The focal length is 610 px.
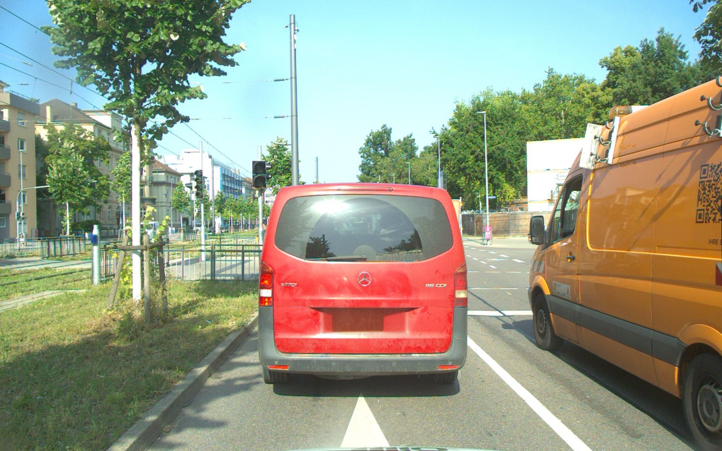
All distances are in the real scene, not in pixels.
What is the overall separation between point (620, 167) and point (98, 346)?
597cm

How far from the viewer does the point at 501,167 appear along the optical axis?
7349 centimetres

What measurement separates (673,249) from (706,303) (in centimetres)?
57

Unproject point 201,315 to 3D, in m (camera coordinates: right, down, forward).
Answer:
(-2.48, 1.34, 9.13)

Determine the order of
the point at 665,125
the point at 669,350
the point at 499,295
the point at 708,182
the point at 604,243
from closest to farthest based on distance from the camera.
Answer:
the point at 708,182
the point at 669,350
the point at 665,125
the point at 604,243
the point at 499,295

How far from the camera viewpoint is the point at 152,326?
26.4ft

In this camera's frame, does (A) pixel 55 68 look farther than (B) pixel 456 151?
No

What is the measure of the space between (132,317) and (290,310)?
3.79 m

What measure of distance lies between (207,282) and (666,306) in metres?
11.8

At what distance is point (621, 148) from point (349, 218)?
2.72 metres

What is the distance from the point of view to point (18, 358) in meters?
6.41

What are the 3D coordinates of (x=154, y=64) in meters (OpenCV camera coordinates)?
(-3.27, -2.32, 9.37)

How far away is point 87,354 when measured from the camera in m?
6.67

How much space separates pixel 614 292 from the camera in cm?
559

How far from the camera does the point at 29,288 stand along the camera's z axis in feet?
49.0

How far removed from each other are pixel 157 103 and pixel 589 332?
587cm

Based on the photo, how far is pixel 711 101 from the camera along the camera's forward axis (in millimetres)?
4367

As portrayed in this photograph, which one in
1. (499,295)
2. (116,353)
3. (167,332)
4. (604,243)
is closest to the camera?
(604,243)

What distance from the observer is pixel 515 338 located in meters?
8.25

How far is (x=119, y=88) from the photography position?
844 centimetres

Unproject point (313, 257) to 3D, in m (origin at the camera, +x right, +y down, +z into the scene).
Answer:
(-0.44, 0.28, 4.95)

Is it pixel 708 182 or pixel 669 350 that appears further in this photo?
pixel 669 350

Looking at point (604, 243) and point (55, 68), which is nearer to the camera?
point (604, 243)
